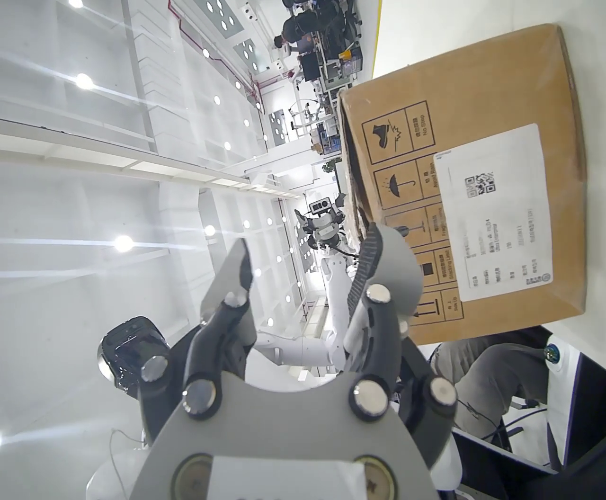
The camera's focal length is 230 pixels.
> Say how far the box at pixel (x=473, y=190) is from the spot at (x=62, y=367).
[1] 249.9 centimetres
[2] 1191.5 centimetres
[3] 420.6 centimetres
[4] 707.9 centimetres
[3] 420.6 centimetres
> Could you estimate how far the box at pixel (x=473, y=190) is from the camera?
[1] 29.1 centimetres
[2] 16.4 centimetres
[2] 16.4 centimetres
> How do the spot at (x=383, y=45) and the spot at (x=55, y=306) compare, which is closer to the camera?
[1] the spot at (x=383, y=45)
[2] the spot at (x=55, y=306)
[1] the spot at (x=383, y=45)
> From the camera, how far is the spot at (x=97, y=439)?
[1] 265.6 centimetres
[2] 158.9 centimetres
[1] 265.6 centimetres
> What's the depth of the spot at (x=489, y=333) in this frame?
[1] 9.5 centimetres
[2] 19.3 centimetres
[2] 19.3 centimetres
